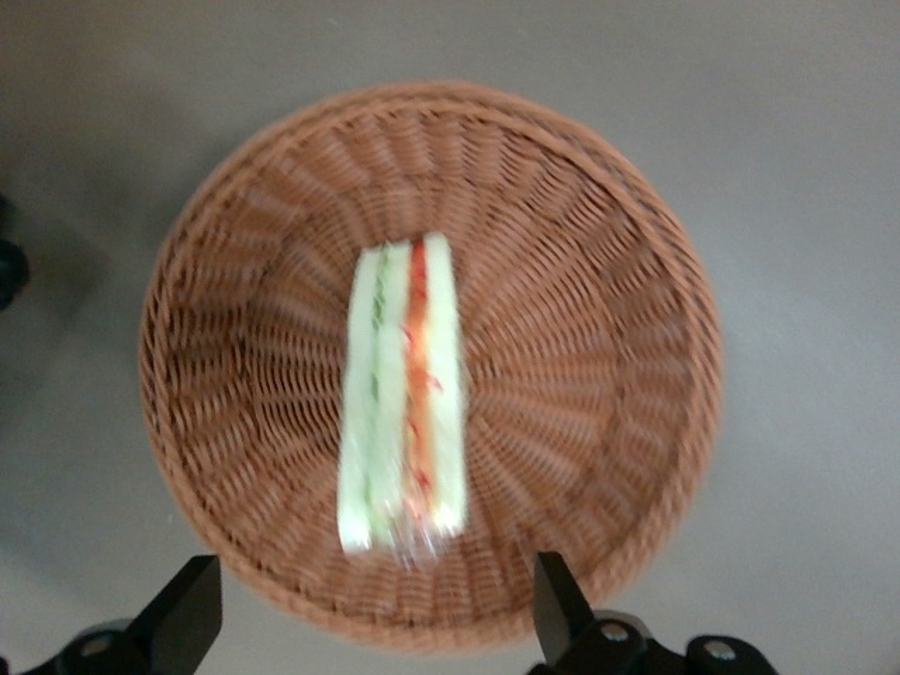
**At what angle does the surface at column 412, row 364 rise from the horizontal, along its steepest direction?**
37°

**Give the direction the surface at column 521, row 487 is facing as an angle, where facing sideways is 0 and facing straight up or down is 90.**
88°

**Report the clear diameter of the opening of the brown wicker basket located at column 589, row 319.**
274 millimeters

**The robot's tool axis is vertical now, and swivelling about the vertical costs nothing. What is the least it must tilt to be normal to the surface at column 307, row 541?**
52°

